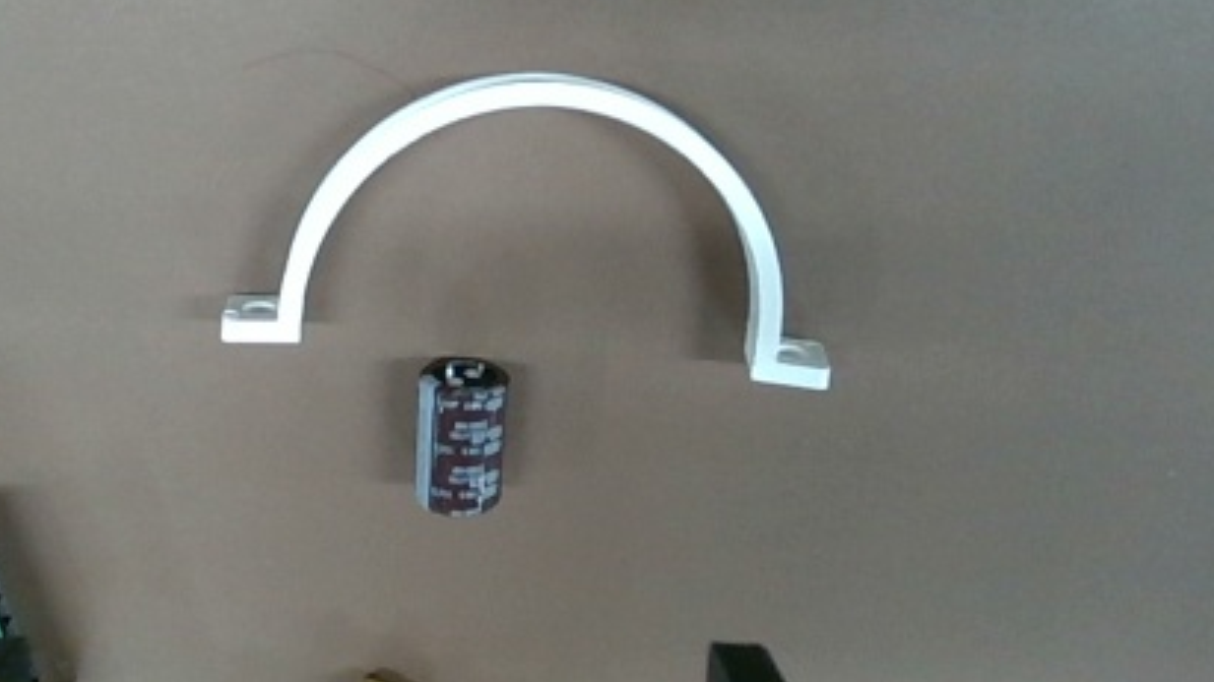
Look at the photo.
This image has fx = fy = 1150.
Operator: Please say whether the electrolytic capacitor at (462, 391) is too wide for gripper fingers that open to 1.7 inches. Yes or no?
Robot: No
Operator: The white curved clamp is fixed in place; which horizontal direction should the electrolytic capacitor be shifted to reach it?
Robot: left
